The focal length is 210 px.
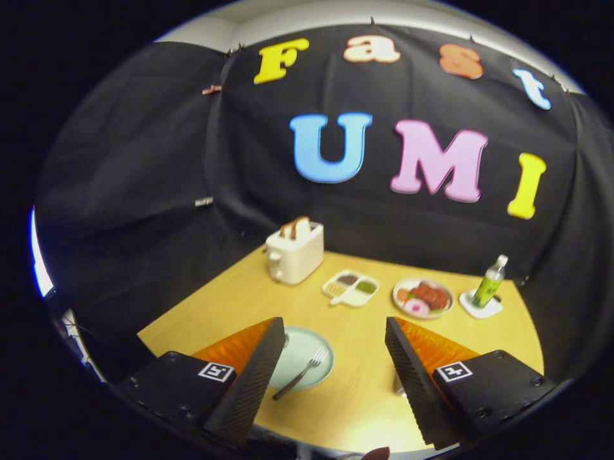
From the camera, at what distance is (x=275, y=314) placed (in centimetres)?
55.4

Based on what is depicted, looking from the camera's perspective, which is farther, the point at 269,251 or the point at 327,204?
the point at 327,204

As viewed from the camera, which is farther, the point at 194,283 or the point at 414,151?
the point at 194,283

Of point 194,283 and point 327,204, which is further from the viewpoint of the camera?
point 194,283

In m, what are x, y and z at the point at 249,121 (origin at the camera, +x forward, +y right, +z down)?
(0.833, -0.287, -0.575)

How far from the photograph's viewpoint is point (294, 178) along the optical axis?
2.802ft

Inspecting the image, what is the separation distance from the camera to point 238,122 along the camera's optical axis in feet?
2.810

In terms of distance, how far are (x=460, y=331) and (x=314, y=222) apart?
28.30 inches

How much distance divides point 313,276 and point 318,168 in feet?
1.566

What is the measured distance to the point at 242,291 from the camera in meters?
0.664

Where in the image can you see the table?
[360,396]

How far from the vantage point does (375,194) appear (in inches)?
29.30

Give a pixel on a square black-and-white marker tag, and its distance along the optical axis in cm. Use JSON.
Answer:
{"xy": [215, 371], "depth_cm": 6.7}

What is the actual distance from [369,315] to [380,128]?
0.720m

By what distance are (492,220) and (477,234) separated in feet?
0.311

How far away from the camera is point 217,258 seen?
43.29 inches

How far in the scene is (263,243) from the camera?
41.26 inches

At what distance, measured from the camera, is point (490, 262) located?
0.625 m

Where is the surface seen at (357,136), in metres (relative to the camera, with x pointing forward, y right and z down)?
(0.688, 0.171, -0.400)
